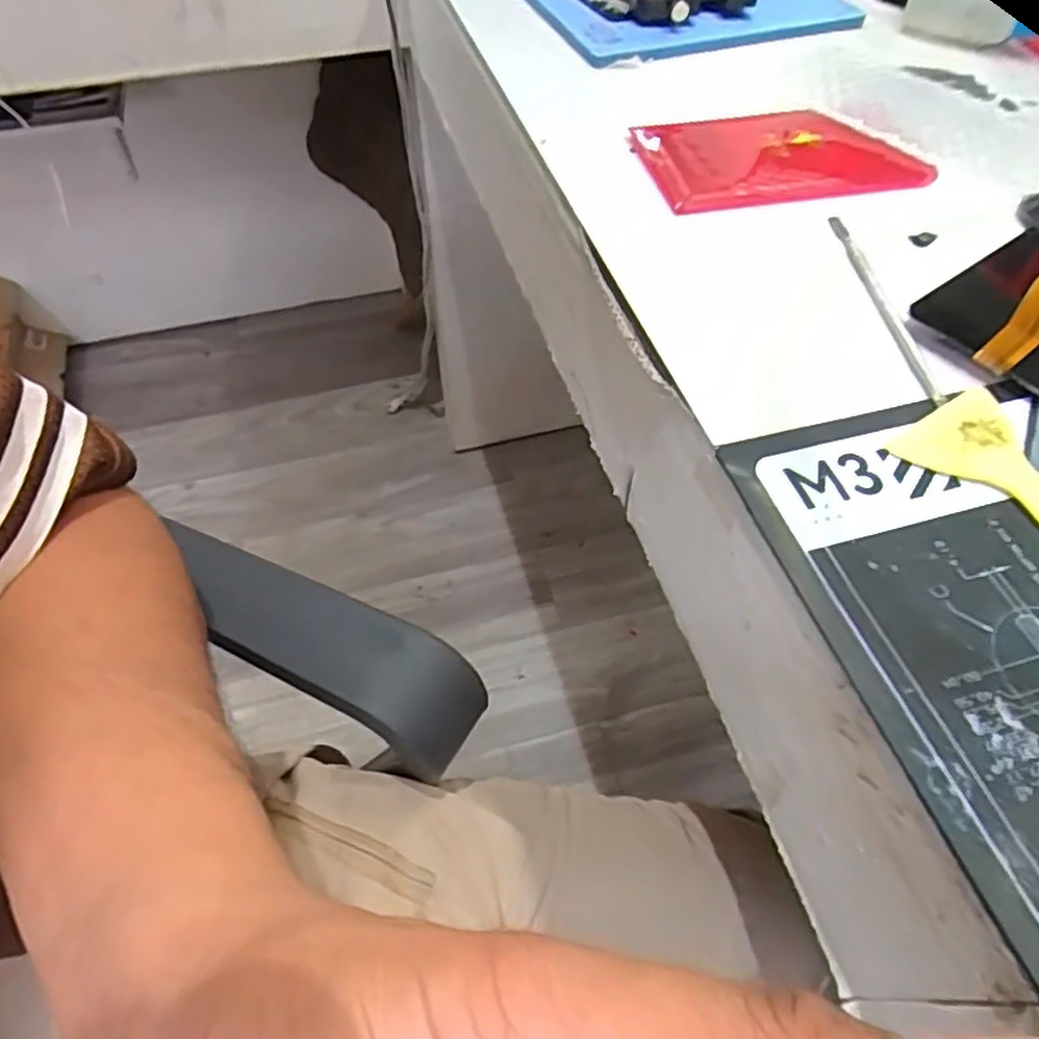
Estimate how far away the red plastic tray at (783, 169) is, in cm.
41.0
